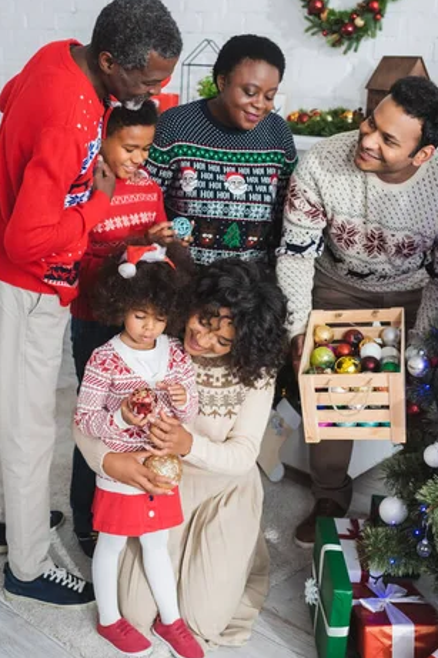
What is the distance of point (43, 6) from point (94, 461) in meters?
3.18

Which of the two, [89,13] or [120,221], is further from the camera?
[89,13]

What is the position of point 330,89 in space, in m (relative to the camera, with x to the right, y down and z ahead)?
(0.47, -1.01, 3.25)

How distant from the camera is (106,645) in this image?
1792 mm

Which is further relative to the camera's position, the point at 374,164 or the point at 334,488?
the point at 334,488

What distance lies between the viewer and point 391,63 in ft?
9.22

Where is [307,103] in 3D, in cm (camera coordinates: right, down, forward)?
(38, -97, 334)

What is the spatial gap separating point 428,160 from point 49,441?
3.67 ft

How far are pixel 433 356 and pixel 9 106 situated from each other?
1.04 meters

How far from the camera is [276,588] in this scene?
205 cm

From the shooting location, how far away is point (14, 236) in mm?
1454

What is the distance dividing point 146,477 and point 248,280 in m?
0.48

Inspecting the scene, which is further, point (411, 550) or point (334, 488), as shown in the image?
point (334, 488)

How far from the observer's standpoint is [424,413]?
1.83m

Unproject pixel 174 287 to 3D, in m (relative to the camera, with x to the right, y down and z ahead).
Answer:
(-0.09, -0.09, 1.66)

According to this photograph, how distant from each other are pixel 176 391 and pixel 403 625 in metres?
0.70

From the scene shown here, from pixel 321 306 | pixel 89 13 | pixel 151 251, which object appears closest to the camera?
pixel 151 251

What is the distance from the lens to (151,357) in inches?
66.8

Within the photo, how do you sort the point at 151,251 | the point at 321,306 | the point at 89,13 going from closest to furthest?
the point at 151,251
the point at 321,306
the point at 89,13

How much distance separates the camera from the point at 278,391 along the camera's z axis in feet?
7.79

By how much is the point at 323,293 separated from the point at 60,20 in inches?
104

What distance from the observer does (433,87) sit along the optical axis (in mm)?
1708

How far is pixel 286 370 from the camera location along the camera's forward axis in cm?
234
